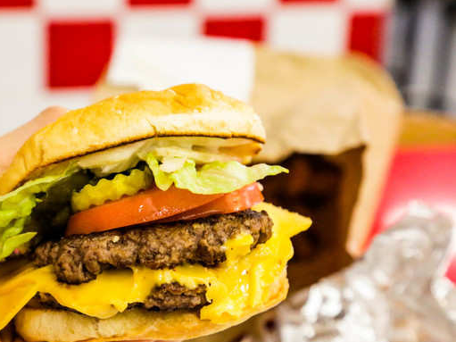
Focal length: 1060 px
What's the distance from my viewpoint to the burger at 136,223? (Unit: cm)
About 41.1 centimeters.
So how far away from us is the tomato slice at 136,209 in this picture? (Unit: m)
About 0.407 meters.
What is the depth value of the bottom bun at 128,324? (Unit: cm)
About 40.8 centimeters.
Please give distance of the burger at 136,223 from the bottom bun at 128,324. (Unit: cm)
About 3.9 centimeters.
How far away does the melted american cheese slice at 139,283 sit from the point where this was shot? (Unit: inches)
About 15.9 inches.
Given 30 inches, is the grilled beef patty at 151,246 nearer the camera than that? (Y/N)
Y.
